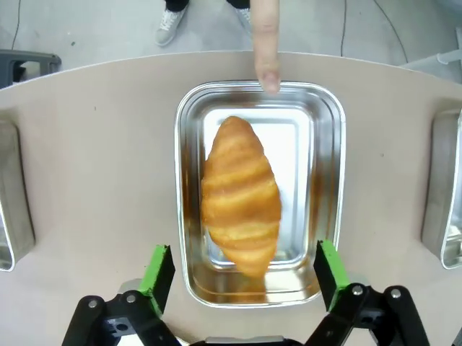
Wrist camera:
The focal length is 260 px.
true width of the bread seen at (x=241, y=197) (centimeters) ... 6
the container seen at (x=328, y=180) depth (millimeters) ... 211
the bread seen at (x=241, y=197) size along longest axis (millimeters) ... 131
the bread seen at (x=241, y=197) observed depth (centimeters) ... 20
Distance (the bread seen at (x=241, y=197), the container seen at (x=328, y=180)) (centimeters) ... 8
